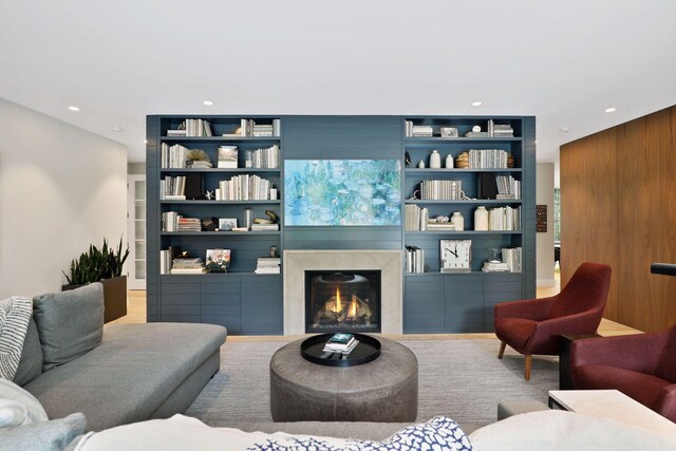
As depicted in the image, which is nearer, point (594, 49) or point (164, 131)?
point (594, 49)

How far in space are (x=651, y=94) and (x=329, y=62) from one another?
121 inches

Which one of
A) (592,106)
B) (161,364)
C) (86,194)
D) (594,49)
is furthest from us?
(86,194)

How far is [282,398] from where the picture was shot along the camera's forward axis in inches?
70.7

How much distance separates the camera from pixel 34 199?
382cm

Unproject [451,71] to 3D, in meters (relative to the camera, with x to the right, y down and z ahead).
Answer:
(0.92, -1.25, 2.77)

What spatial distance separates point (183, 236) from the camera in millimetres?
4156

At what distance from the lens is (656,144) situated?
377 cm

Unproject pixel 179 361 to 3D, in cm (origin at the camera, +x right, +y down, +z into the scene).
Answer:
(-97, 83, 207)

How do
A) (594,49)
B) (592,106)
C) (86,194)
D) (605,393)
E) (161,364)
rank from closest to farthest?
(605,393) < (161,364) < (594,49) < (592,106) < (86,194)

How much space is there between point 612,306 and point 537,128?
252cm

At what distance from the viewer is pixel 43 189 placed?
3.94 metres

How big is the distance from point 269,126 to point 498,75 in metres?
2.40

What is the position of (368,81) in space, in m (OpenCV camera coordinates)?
(0.26, -1.25, 2.97)

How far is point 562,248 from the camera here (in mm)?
5301

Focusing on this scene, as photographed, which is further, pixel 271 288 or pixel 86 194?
pixel 86 194

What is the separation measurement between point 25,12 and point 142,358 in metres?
2.15

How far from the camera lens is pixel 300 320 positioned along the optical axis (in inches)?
151

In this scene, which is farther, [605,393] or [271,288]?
[271,288]

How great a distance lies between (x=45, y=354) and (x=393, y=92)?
3.20 metres

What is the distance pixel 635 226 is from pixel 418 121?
285 cm

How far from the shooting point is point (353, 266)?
3818 millimetres

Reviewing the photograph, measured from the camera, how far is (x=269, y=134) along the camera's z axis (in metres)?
3.94
